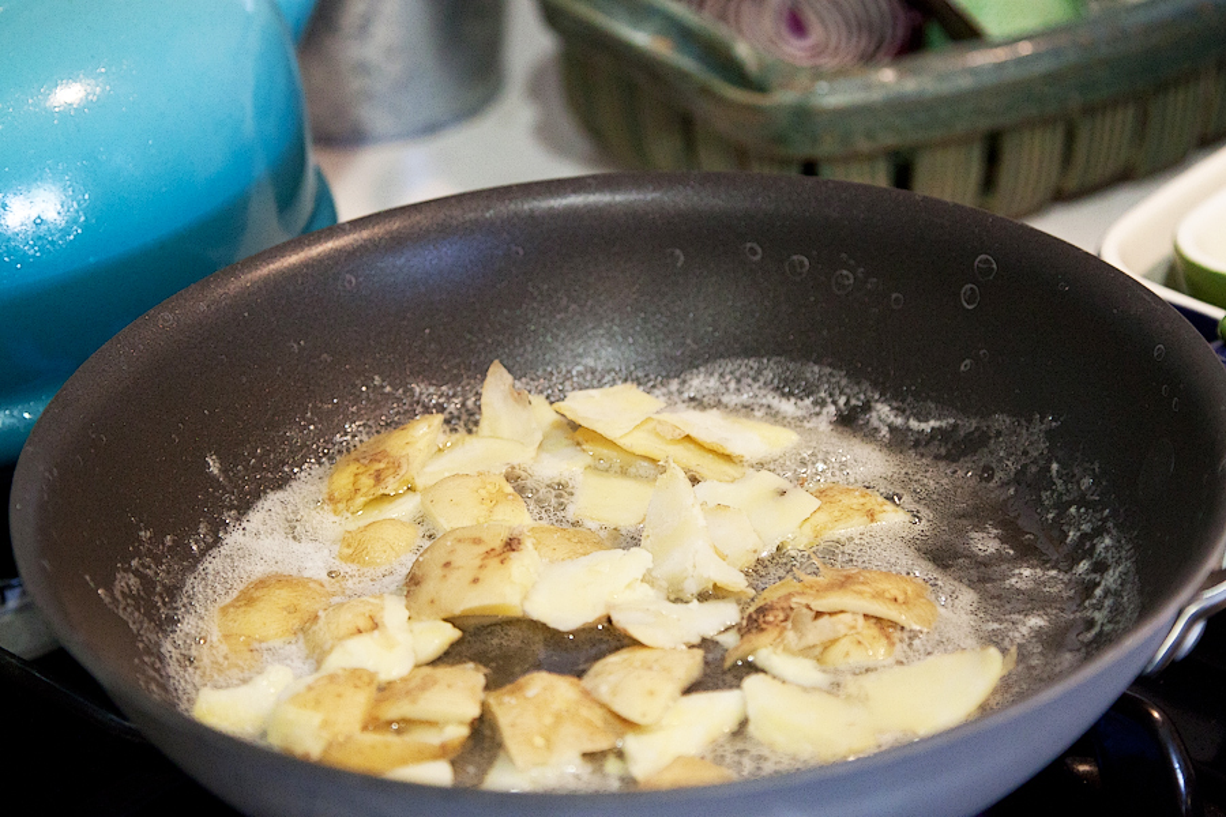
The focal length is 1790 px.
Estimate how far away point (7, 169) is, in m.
0.515
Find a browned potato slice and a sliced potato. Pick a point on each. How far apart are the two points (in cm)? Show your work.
Browned potato slice: at (395, 748), depth ≈ 43.5 cm
Sliced potato: at (928, 691), depth ≈ 45.0 cm
Offset in the image plane ≈ 13.3 cm
Depth offset = 45.0 - 43.5 = 1.5 cm
Straight-line distance = sqrt(offset in the image plane^2 + depth offset^2) = sqrt(13.3^2 + 1.5^2) = 13.4 cm
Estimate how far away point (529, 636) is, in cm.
50.2
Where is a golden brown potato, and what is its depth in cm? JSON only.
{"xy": [552, 721], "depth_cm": 44.2}
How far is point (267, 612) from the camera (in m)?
0.501
